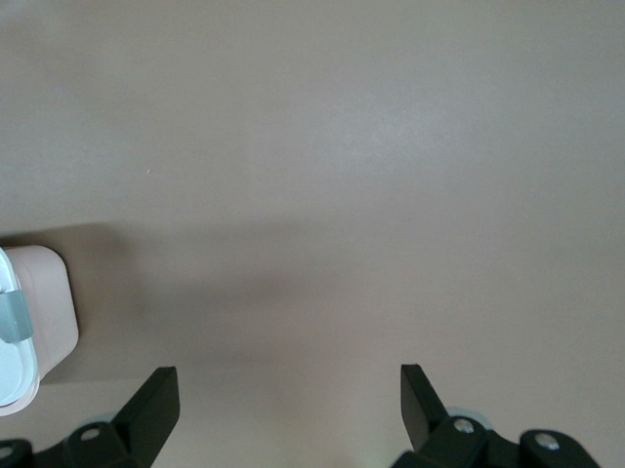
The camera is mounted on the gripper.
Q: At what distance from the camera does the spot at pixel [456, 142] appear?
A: 57.4 centimeters
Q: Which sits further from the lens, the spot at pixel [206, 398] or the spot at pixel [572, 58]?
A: the spot at pixel [206, 398]
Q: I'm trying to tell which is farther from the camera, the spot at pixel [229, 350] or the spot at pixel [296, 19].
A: the spot at pixel [229, 350]
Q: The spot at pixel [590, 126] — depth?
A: 56.5 centimeters
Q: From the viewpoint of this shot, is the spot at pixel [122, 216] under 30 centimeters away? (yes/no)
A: no
